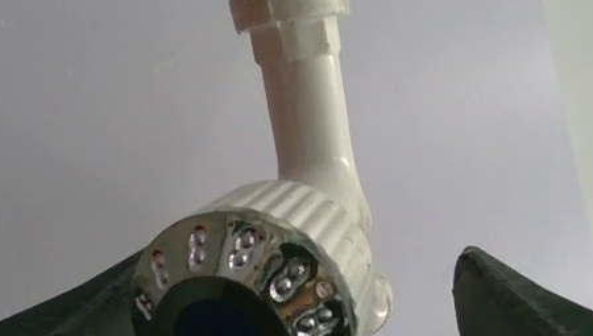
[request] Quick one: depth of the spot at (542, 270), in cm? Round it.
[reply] about 74 cm
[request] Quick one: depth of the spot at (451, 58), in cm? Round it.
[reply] about 71 cm
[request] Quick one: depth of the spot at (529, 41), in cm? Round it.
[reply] about 75 cm
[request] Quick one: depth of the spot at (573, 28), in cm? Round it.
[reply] about 86 cm
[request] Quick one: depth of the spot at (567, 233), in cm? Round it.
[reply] about 75 cm
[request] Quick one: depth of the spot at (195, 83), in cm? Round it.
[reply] about 61 cm
